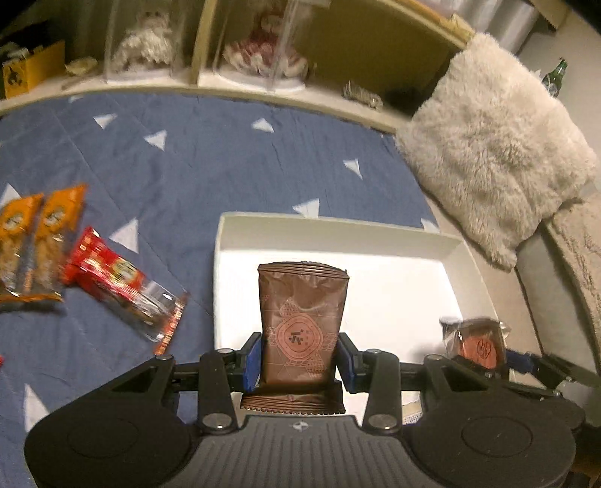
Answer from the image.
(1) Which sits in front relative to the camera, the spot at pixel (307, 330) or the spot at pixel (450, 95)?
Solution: The spot at pixel (307, 330).
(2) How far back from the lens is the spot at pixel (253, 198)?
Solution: ~319 mm.
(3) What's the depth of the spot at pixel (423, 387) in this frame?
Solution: ~88 mm.
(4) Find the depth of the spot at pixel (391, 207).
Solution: ~393 mm.
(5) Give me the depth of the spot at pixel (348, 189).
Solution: ~380 mm.
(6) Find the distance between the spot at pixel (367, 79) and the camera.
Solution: ~632 mm.
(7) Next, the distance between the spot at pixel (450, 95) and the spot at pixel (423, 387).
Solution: ~521 mm.
